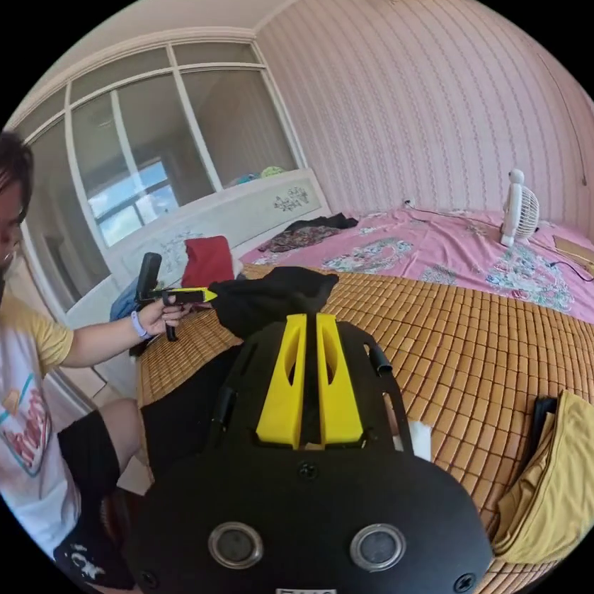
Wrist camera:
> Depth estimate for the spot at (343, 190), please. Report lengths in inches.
65.0 in
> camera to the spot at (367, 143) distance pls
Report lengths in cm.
125.7 cm
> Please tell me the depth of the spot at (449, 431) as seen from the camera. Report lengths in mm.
180 mm
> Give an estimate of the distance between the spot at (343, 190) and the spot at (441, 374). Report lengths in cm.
178.4 cm
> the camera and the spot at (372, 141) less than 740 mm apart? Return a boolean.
False
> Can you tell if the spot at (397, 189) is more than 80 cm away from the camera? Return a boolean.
True
